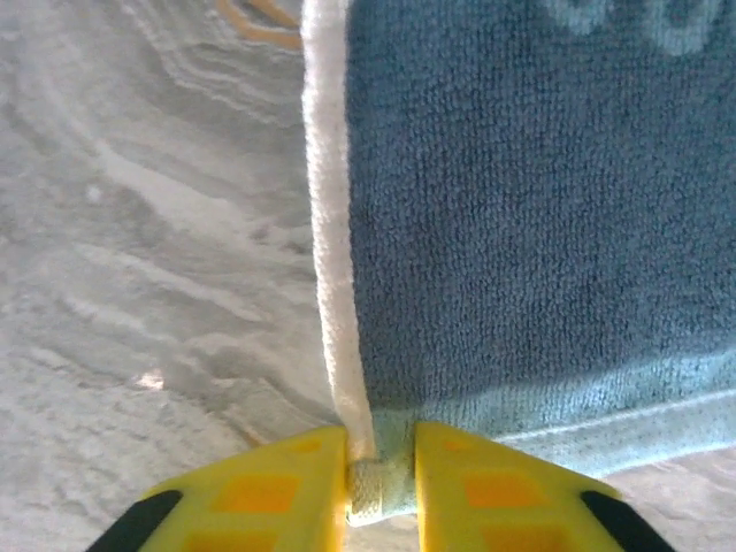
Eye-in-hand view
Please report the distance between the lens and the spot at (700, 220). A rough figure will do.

0.09 m.

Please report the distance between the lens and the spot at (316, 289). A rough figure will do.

0.08 m.

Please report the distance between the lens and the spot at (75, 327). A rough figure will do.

0.08 m.

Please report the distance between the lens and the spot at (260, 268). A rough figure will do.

0.08 m.

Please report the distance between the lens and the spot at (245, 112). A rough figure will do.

0.07 m.

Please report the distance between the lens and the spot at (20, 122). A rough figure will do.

0.07 m.

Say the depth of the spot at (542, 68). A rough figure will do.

0.08 m.

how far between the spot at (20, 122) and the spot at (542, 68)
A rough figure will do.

0.09 m.

